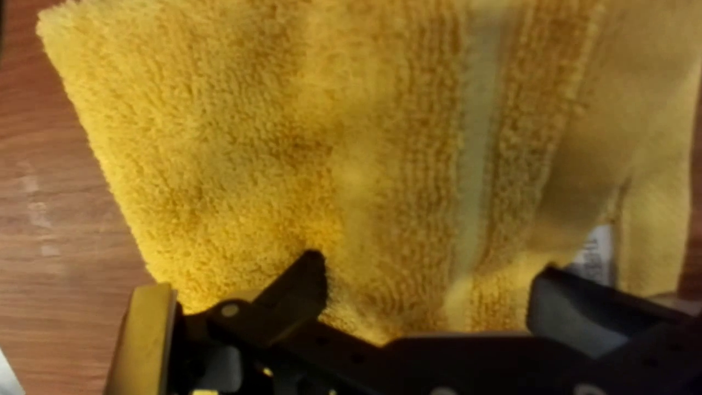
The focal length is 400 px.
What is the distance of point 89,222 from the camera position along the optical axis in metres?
0.167

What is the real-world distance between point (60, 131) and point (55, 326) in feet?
0.338

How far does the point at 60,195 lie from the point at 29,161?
17 mm

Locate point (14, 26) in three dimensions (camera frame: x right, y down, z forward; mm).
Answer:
(-120, -61, 142)

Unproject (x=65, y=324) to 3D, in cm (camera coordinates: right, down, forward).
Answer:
(-13.8, 6.0, 19.4)

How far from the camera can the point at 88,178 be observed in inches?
6.25

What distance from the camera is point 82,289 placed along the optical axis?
0.182 metres

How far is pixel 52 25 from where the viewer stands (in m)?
0.135

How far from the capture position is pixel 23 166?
16.4 cm

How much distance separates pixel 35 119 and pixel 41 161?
0.056 feet

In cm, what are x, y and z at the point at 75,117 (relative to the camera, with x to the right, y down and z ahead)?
(-10.3, -3.1, 15.0)

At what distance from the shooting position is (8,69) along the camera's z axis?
0.490 ft

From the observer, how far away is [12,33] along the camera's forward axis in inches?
5.65

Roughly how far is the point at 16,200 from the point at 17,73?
2.19 inches

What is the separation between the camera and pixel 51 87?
14.8 cm

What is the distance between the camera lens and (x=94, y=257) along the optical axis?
173mm
